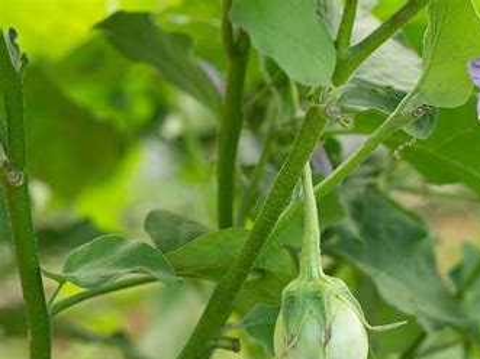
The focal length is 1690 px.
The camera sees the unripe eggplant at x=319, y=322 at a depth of 0.56 m.
